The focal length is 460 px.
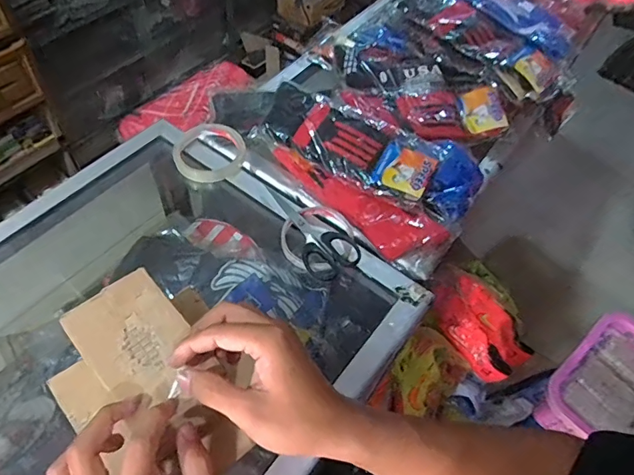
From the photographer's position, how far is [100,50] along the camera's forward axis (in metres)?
1.82

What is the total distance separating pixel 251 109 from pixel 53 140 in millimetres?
1296

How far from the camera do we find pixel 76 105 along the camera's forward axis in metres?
1.87

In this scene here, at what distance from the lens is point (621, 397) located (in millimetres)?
997

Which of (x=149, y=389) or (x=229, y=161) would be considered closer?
(x=149, y=389)

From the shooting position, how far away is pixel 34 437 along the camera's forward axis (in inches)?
20.06

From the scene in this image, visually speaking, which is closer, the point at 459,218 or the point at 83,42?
the point at 459,218

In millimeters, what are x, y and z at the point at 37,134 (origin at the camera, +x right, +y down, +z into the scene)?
(-990, -365, 1555)

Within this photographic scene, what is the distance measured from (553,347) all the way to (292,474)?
145.7 cm

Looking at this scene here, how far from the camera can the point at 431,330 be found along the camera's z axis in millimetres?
1224

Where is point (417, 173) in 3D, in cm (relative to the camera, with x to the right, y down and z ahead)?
(12.6, -8.1, 59.1)

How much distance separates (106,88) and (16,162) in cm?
56.4

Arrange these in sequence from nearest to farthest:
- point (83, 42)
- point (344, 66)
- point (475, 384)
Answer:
point (344, 66) < point (475, 384) < point (83, 42)

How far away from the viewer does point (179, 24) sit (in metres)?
2.02

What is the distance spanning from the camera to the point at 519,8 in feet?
2.56

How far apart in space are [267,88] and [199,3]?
1.66 m

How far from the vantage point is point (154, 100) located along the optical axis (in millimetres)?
1929

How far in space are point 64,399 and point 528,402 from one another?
135.8 cm

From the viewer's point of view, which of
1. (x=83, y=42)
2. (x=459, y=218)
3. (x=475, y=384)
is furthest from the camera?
(x=83, y=42)

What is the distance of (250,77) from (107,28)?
28.69 inches

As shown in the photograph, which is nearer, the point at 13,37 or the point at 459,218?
the point at 459,218

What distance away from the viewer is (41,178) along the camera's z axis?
1.64 metres

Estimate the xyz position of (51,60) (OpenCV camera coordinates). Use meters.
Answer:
(-1.009, -0.673, 1.678)
